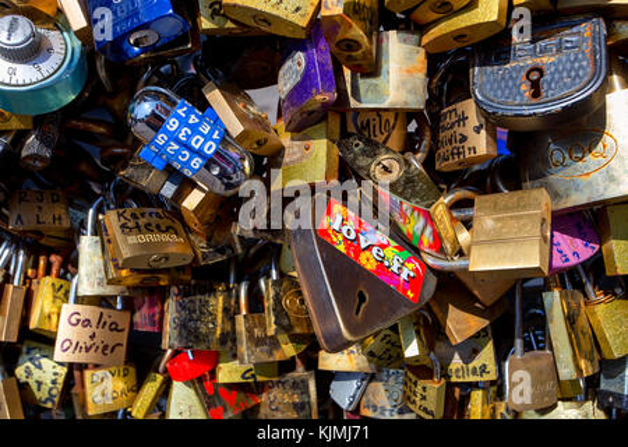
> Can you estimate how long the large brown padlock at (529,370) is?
approximately 7.2 centimeters
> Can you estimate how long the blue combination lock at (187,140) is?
approximately 7.5 centimeters
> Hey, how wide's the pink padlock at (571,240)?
approximately 3.6 centimeters
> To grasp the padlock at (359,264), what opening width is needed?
approximately 7.0 centimeters
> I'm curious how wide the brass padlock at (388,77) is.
approximately 4.4 centimeters
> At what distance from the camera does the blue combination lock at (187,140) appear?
approximately 54.8 centimeters
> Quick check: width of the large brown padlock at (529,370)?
approximately 2.6 centimeters
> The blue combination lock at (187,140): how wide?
approximately 4.3 centimeters
